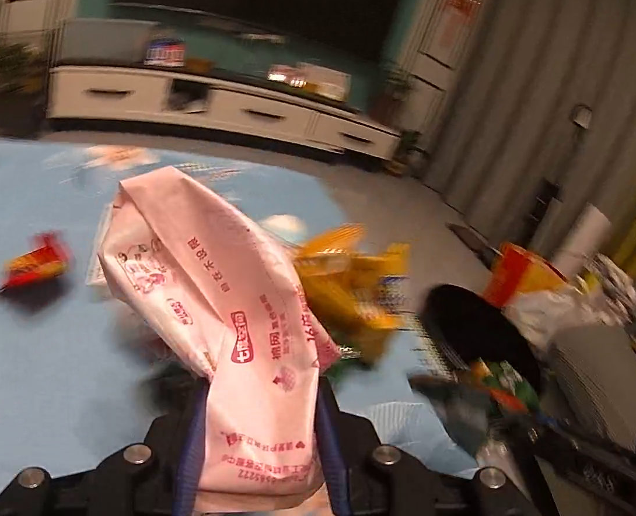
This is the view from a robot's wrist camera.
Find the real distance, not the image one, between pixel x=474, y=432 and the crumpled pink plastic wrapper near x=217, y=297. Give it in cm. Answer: I'd say 14.5 centimetres.
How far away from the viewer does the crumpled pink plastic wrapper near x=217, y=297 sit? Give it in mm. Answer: Maybe 127 millimetres.
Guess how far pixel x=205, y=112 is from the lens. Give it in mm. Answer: Maybe 1746 millimetres.
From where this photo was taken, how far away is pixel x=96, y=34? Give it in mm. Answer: The depth is 1291 millimetres.
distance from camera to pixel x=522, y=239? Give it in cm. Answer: Roughly 180.5 centimetres.
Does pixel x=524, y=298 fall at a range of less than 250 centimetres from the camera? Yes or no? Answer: yes
